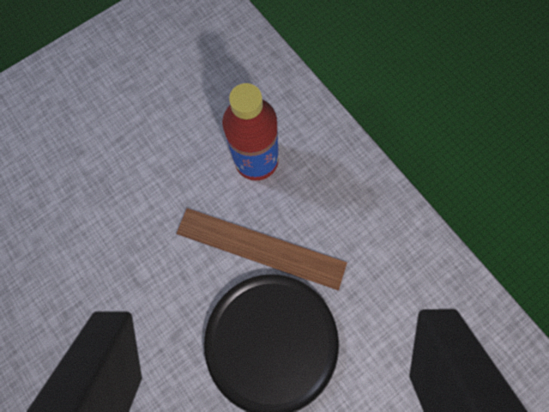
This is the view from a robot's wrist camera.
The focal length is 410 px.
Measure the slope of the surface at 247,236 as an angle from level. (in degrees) About 0°
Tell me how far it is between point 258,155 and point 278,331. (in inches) About 8 inches
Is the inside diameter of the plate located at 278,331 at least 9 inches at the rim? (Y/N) N
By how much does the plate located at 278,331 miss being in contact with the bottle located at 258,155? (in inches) About 5 inches
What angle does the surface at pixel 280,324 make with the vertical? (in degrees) About 90°
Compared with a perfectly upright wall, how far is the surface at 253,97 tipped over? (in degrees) About 90°
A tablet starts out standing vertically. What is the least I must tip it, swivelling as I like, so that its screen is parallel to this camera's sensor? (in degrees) About 75°
